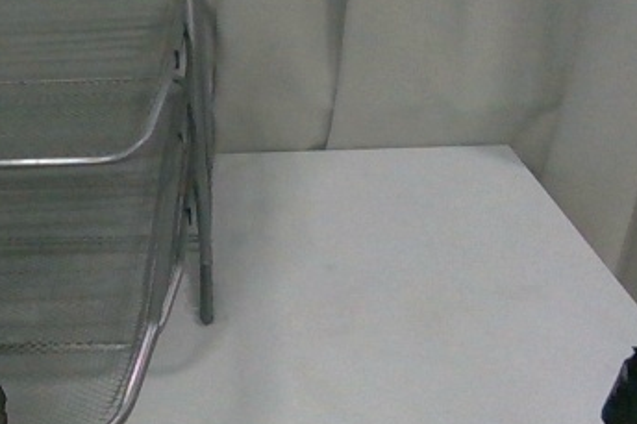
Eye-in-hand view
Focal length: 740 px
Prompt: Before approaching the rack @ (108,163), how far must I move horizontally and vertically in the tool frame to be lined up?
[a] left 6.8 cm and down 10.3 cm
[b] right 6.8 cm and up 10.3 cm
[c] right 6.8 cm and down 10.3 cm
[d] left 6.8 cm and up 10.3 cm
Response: [a] left 6.8 cm and down 10.3 cm

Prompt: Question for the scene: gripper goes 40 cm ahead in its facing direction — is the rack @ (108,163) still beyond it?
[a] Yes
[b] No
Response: [b] No

